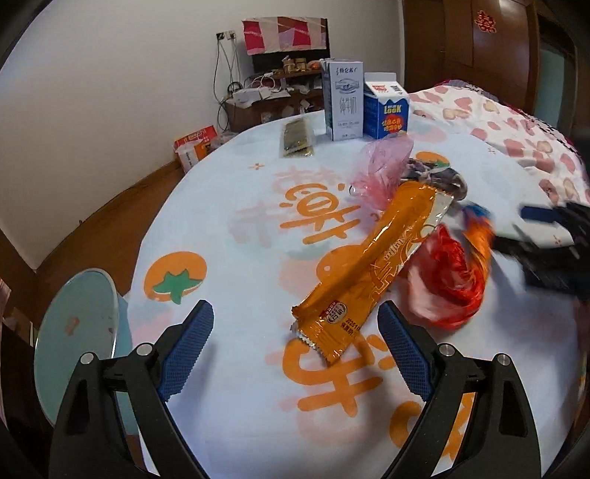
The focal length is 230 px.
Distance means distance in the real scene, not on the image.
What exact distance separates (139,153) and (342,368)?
2.04 metres

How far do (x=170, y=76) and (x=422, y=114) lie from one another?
1.77 metres

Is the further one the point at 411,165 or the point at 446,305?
the point at 411,165

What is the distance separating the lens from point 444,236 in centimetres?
12.8

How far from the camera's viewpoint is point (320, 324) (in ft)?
0.43

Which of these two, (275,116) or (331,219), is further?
(275,116)

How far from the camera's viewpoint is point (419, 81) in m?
2.80

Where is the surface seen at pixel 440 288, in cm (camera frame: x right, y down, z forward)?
(9.0, 3.0, 11.8)

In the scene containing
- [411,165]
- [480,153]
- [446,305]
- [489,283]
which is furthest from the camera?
[480,153]

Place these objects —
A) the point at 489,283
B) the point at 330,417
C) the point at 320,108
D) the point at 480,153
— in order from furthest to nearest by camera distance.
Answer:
the point at 320,108 > the point at 480,153 > the point at 489,283 > the point at 330,417

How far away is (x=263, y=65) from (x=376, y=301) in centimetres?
213.2

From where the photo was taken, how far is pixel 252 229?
21.3 centimetres

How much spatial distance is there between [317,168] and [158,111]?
1.82 metres

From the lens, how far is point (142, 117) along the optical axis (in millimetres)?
1313

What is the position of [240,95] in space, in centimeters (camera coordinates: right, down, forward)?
(-40.8, -109.1, 145.3)

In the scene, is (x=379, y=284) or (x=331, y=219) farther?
(x=331, y=219)

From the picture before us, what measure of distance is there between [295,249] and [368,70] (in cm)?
347.0

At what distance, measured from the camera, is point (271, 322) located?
14.7 centimetres

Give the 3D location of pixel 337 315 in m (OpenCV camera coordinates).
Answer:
(0.025, 0.046, 0.132)

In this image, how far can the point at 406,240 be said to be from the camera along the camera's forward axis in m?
0.14

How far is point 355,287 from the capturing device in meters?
0.14

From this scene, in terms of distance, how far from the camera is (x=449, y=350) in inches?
2.51

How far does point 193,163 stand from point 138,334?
1583 millimetres
